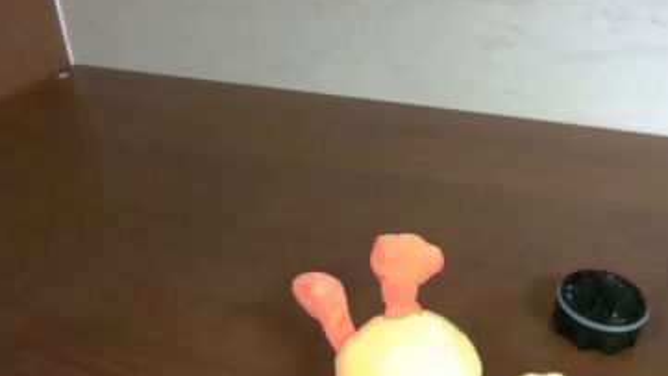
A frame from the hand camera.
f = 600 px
Distance, the spot at [91, 99] to the spot at [282, 232]?
(1) 3.9 in (2) 13.2 in (3) 8.8 in (4) 5.8 in

2

How far does the spot at [289, 99] lie from the point of view of this shot?
(1) 25.9 in (2) 5.5 in (3) 12.0 in (4) 56.1 in

1

How far is the spot at [282, 232] from where the picture was taken?
(1) 9.9 in (2) 17.3 in (3) 30.3 in (4) 52.9 in

2

Of the two, the spot at [113, 204] and the spot at [587, 343], which is closest to the camera?
(1) the spot at [113, 204] (2) the spot at [587, 343]

2

Say the depth of the spot at [580, 213].
(1) 8.5 in (2) 17.5 in

2

Need to know the nearer one: the spot at [609, 132] or the spot at [91, 99].
(1) the spot at [609, 132] (2) the spot at [91, 99]

1

